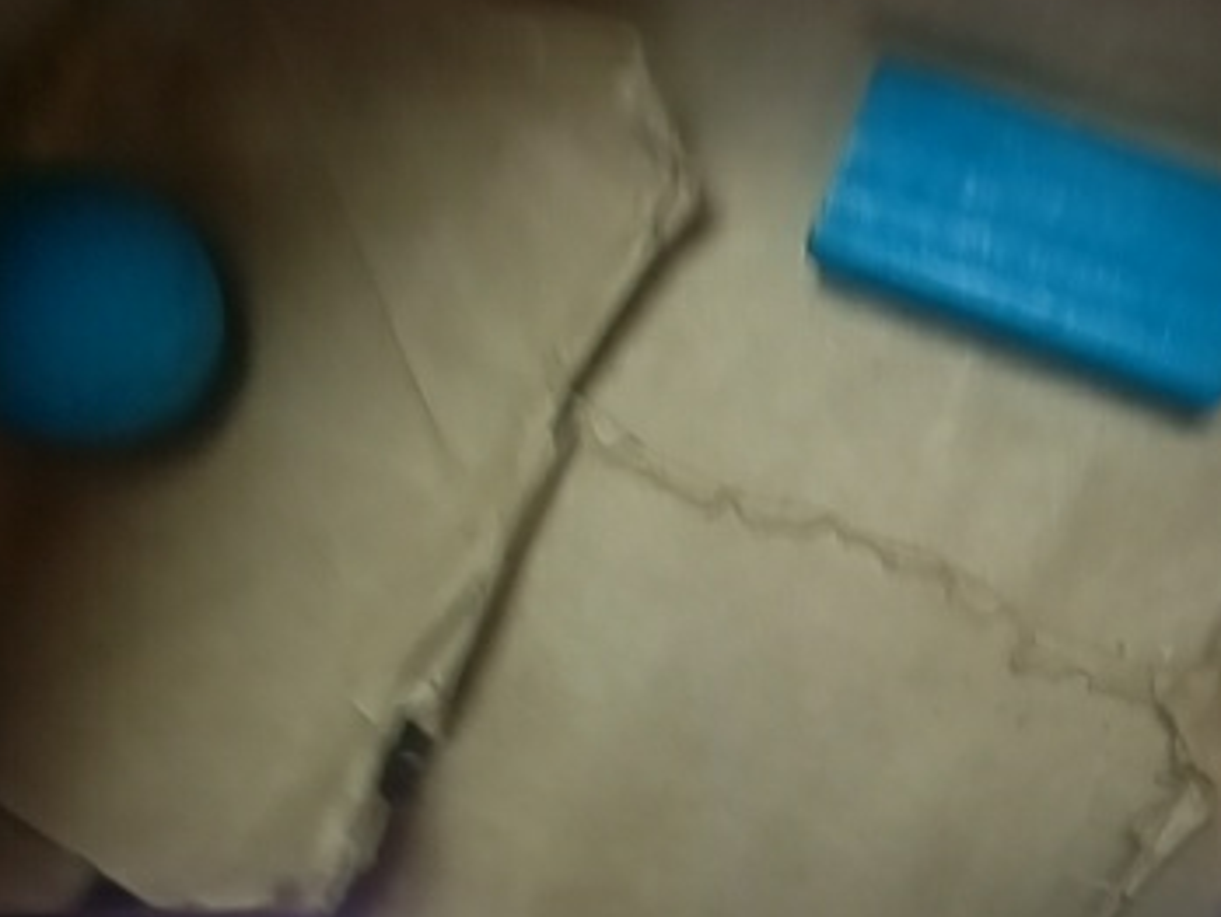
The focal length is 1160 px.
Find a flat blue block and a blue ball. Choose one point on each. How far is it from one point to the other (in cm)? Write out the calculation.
Flat blue block: at (1051, 225), depth ≈ 16.1 cm
Blue ball: at (78, 306), depth ≈ 16.9 cm
Offset in the image plane ≈ 14.4 cm
Depth offset = 16.9 − 16.1 = 0.8 cm
Distance = √(offset in the image plane² + depth offset²) = √(14.4² + 0.8²) = 14.4 cm
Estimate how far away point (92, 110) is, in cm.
18.2
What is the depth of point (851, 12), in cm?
17.0
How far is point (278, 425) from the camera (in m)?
0.182
